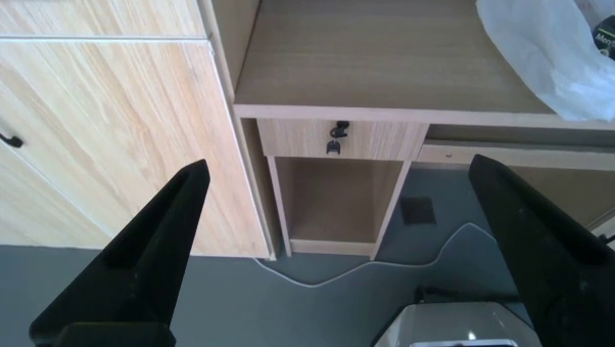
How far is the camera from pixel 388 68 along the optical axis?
58.4 cm

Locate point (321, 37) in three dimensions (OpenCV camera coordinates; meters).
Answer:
(0.026, -0.255, 0.638)

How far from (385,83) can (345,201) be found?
0.585m

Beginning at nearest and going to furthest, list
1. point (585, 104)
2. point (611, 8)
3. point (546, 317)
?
point (546, 317) → point (585, 104) → point (611, 8)

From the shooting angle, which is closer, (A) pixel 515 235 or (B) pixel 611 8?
(A) pixel 515 235

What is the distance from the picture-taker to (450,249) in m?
1.127

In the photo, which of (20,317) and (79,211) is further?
(20,317)

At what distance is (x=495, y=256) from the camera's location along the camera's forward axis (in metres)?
1.114

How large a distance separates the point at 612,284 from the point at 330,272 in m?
1.053

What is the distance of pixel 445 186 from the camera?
1271mm

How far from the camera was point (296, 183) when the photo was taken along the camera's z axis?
1126mm

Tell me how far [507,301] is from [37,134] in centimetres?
128.4

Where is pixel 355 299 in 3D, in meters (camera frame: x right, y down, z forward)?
(0.148, 0.394, 1.035)

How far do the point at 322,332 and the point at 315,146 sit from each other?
2.078ft

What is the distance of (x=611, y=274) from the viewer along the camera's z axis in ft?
0.253

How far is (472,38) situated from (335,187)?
0.613m

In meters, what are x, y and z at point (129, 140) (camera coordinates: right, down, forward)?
(-0.325, -0.059, 0.609)

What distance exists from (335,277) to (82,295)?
3.468 feet

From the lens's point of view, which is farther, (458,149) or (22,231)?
(22,231)

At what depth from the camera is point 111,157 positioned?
649 mm

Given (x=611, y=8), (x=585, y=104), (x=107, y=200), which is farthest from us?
(x=107, y=200)

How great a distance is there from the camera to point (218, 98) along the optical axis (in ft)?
1.717

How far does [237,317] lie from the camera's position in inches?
39.59
